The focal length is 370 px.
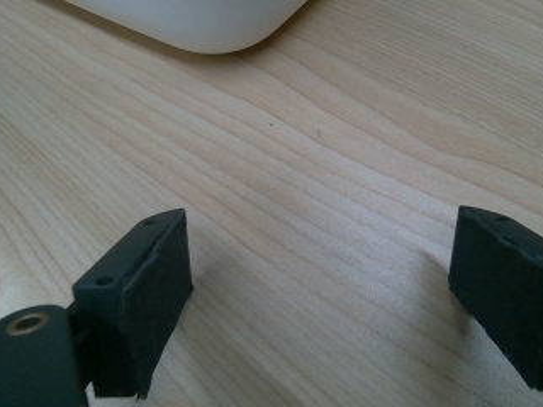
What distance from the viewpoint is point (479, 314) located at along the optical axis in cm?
7.8

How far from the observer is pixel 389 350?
0.315 feet

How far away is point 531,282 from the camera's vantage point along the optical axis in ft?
0.205

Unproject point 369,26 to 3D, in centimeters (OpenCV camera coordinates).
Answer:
(4.3, -7.8, 16.0)

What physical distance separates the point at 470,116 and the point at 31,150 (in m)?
0.160

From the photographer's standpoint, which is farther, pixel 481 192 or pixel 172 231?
pixel 481 192

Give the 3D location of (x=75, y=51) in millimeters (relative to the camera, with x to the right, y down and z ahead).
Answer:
(-83, -64, 159)

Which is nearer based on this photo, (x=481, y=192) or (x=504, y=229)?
(x=504, y=229)

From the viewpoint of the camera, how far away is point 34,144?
0.135 metres

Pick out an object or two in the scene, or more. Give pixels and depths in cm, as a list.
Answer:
- bin (202, 21): 12.4 cm

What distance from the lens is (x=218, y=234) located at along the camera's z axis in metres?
0.115

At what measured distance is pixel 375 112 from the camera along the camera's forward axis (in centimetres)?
13.6

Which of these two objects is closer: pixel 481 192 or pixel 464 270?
pixel 464 270

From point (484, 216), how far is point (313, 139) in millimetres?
66

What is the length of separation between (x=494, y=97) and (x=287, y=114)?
0.265 ft

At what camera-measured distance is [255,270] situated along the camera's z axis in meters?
0.108

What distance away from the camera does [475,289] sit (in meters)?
0.078

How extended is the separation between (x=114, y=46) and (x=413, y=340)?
160 millimetres
